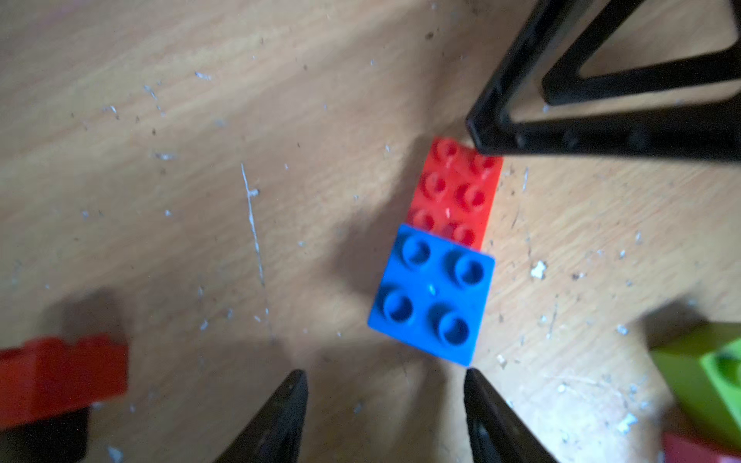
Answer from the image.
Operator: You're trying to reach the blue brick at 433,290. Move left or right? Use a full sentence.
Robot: Relative to the gripper, the blue brick at 433,290 is on the right.
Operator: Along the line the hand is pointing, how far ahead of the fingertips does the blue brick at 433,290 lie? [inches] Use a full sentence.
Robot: Along where the gripper points, the separation between its tips and the blue brick at 433,290 is 0.2 inches.
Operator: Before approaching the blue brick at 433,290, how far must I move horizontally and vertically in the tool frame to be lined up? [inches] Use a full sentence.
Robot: Aligning the claw with the blue brick at 433,290 in the tool frame takes 0.7 inches right and 1.4 inches up.
